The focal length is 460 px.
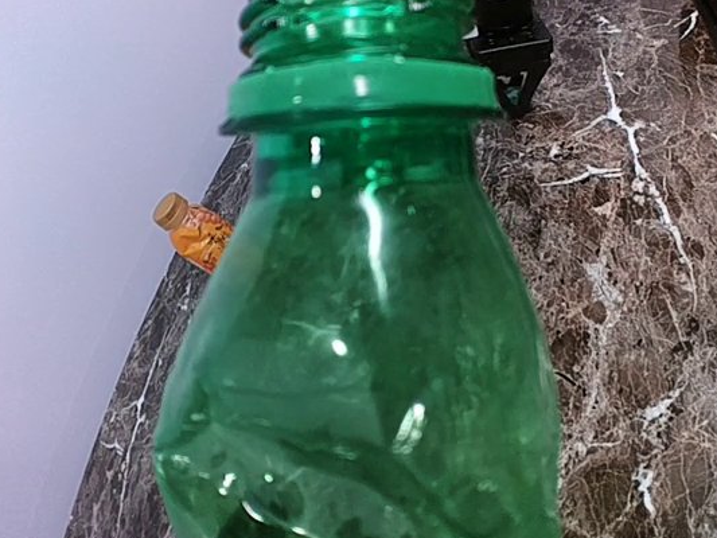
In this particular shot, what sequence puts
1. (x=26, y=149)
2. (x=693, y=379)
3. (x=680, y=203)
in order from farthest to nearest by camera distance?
(x=26, y=149) > (x=680, y=203) > (x=693, y=379)

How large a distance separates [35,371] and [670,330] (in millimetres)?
688

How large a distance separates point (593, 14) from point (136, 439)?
2.392ft

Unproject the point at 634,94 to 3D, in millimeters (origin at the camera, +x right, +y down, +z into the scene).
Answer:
(246, -154, 341)

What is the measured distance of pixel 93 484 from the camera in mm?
489

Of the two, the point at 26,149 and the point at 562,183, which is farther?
the point at 26,149

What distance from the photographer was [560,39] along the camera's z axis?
43.1 centimetres

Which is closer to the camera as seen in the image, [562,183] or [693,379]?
[693,379]

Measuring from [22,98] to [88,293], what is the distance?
11.57 inches

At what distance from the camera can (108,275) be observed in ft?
1.976

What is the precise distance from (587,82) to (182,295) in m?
0.538

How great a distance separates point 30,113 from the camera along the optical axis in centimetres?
50.1

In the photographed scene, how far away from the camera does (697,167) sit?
0.906ft

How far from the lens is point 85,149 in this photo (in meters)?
0.572

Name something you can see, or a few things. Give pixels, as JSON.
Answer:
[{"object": "green bottle", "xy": [358, 336]}]

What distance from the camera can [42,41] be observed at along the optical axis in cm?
50.1

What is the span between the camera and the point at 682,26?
0.341 metres

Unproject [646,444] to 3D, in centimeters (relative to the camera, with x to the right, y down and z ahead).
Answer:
(16.6, 10.2, 21.8)
